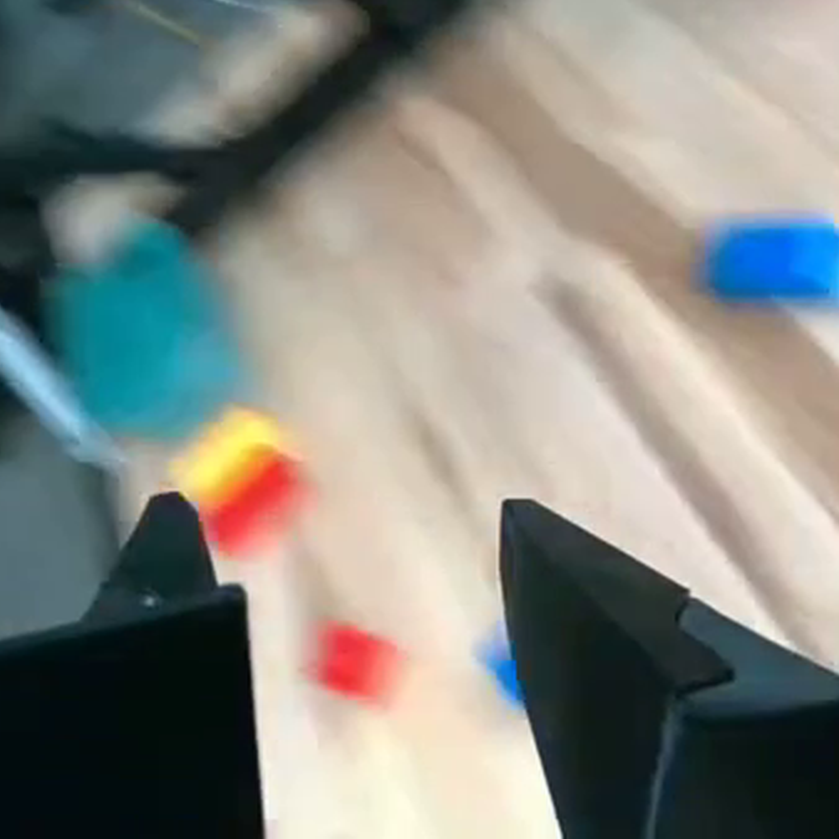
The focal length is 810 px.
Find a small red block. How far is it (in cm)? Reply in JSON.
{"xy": [361, 656], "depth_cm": 40.2}
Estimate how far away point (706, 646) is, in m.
0.069
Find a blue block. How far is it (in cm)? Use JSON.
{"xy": [785, 259], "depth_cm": 36.0}
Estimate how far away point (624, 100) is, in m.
0.466
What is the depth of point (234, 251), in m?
0.605
